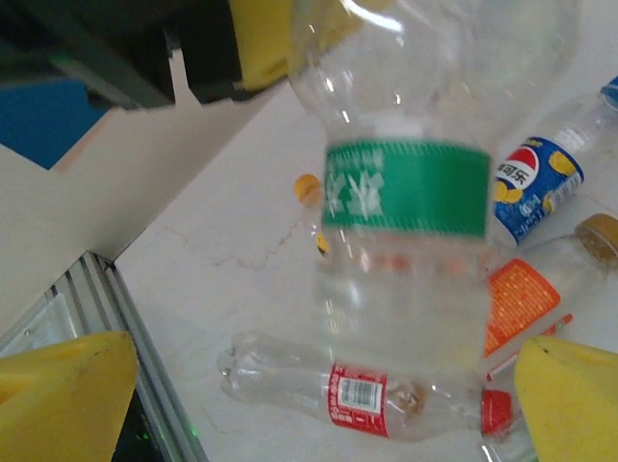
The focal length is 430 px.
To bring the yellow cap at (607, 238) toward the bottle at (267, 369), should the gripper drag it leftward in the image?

Yes.

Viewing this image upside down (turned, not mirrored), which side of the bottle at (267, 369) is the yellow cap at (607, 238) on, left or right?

Left.

